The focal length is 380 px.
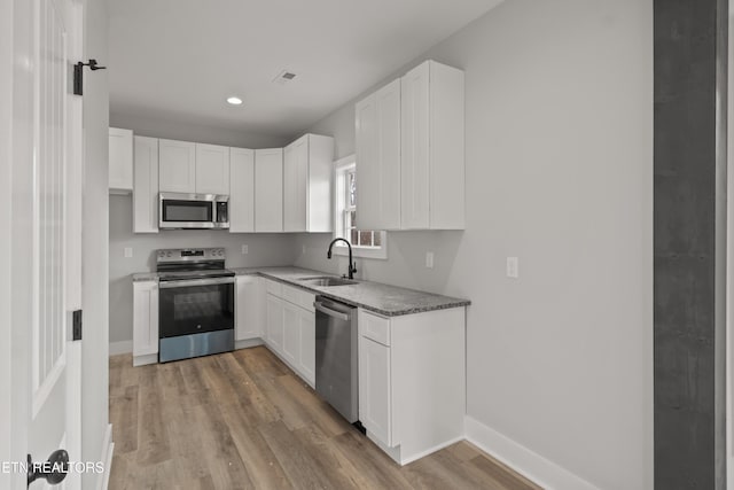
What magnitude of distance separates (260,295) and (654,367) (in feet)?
12.8

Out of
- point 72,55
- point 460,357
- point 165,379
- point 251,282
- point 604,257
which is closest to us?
point 72,55

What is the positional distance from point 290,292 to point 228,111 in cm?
224

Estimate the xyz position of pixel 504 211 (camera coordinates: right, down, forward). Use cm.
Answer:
(85, -21, 232)

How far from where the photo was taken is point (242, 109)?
167 inches

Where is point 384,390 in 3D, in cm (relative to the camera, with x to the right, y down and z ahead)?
(11, 89, 230)

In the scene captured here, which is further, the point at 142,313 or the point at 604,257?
the point at 142,313

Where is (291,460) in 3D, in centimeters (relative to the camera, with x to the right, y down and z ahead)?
(-46, 132, 229)

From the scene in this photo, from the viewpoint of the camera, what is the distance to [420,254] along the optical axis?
9.87 ft

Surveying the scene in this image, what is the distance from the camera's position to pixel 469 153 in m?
2.56

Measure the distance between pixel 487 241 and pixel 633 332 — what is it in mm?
934

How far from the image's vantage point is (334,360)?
2807 millimetres

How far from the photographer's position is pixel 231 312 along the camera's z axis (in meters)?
4.38

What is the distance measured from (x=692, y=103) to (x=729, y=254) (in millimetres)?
599

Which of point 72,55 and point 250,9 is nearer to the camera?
point 72,55

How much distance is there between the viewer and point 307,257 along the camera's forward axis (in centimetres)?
500

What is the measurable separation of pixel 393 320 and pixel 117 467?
6.06 ft

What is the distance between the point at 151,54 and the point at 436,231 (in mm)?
2601

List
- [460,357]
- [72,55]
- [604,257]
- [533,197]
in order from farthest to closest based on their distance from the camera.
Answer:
1. [460,357]
2. [533,197]
3. [604,257]
4. [72,55]

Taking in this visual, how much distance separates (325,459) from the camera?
7.57 ft

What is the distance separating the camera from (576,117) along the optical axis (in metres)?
1.94

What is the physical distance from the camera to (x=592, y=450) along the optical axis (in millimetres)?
1870
